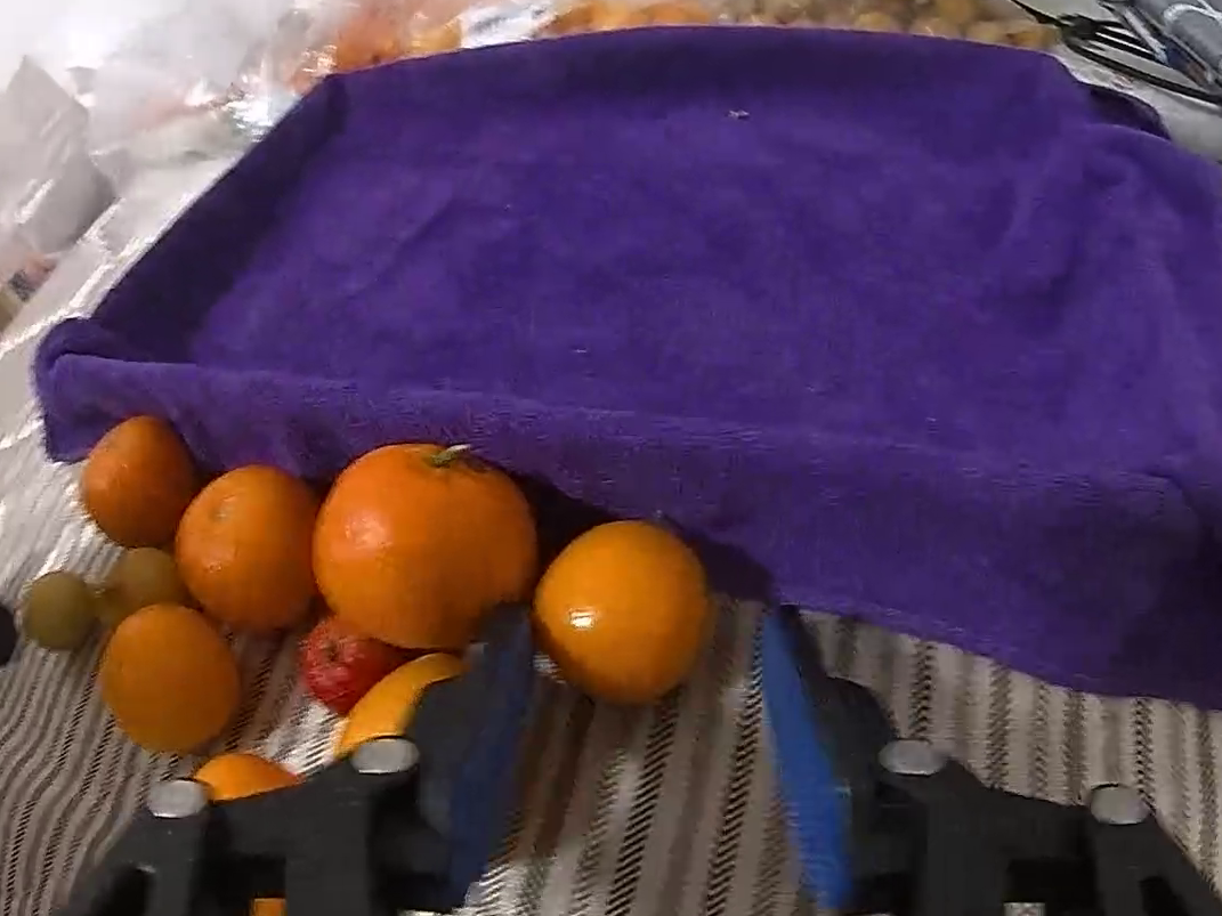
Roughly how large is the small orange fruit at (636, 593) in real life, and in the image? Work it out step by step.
Actual size ≈ 3.0 cm
Endpoints: (575, 685), (675, 535)
Size in pixels = √((675 - 575)² + (685 - 535)²) = 180 px
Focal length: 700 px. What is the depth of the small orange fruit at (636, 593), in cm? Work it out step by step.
Distance from the camera = focal length · actual size / size in pixels = 700 · 3.0 / 180 = 11.7 cm
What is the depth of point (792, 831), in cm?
10.8
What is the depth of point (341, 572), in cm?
11.5
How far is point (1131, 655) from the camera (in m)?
0.103
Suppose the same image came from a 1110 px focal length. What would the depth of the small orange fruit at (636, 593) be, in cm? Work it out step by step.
Distance from the camera = focal length · actual size / size in pixels = 1110 · 3.0 / 180 = 18.5 cm
